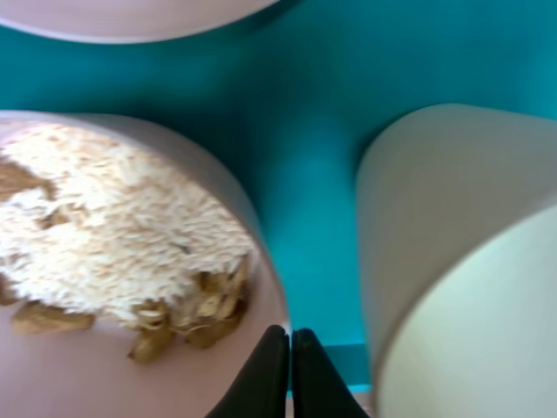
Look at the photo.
Query: How big a vertical shift, in the gripper's frame, aims the gripper at the bowl located at (5, 375) (centimetres)? A rough figure will do.
Result: down by 4
Query: How far does the bowl located at (5, 375) sit to either side of the jaws (centimetres)? A rough figure will do.
Result: left by 10
